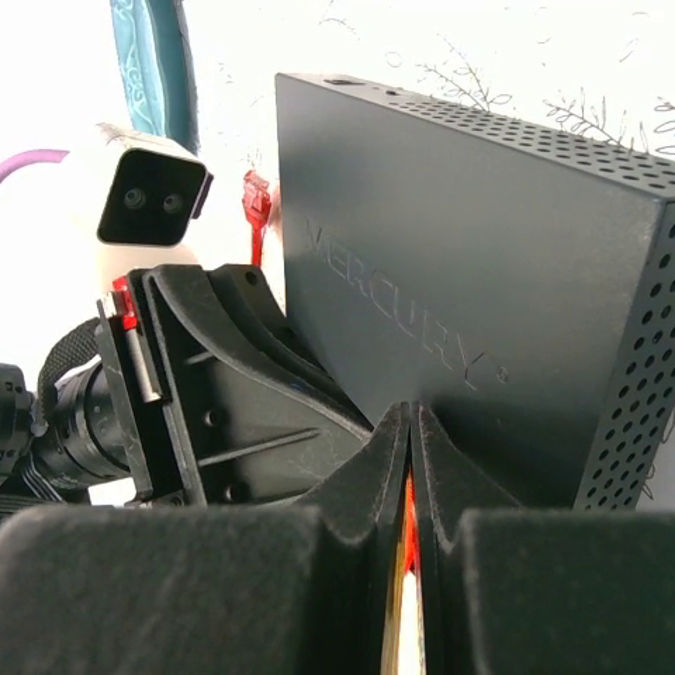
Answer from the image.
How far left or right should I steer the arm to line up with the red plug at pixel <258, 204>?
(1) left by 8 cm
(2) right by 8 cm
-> (1) left by 8 cm
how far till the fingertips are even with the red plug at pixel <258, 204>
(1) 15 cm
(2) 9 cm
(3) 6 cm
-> (1) 15 cm
